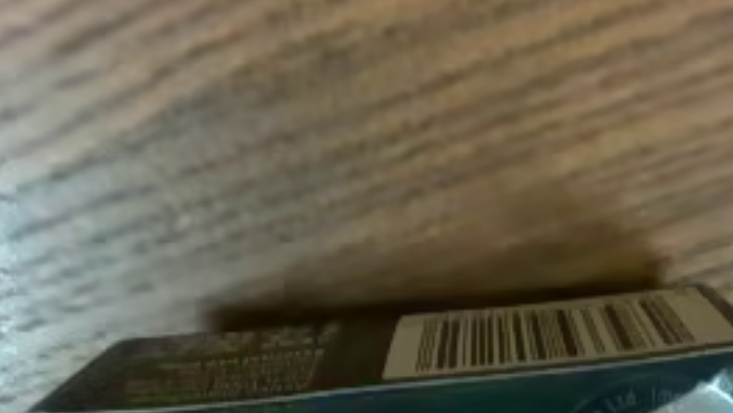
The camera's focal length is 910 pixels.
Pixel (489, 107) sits 99 mm from the camera.
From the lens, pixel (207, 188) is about 105 mm away.
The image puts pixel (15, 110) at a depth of 108 mm.
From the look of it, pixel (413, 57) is 99 mm from the camera.
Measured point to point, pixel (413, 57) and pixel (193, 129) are 26 mm apart.
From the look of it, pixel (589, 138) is 97 mm from the camera.
